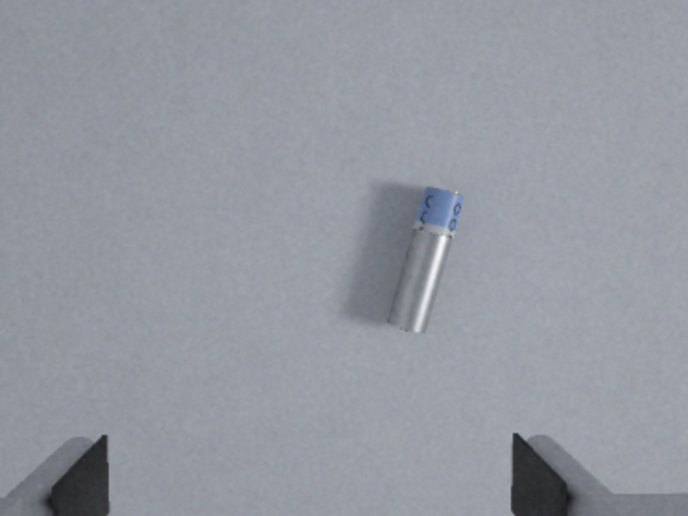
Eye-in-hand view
distance camera the battery at (425, 258)
Use centimeters. Answer in a sentence. -> The battery at (425, 258) appears at a camera distance of 32.0 cm.
camera to pixel (177, 251) distance pls
Use centimeters. Answer in a sentence. -> The camera sees pixel (177, 251) at a depth of 33.3 cm.
From this vantage point, how far off is pixel (644, 457) (centimeters)? Answer in a sentence. -> Seen from the camera, pixel (644, 457) lies at a depth of 34.8 cm.
What is the depth value of pixel (622, 102) (centimeters)? Answer in a sentence. -> Pixel (622, 102) lies at roughly 33.7 cm from the camera.
what is distance between the battery at (425, 258) and pixel (620, 238)
Use centimeters. Tell me briefly. -> Straight-line distance, the battery at (425, 258) to pixel (620, 238): 9.7 cm.
Pixel (620, 238) is how far from the camera (centimeters)? Answer in a sentence. -> Pixel (620, 238) has a depth from the camera of 34.1 cm.
Estimate the camera's range to pixel (574, 85). Use centimeters. Answer in a sentence. -> From the viewpoint of this photo, pixel (574, 85) is 33.6 cm away.
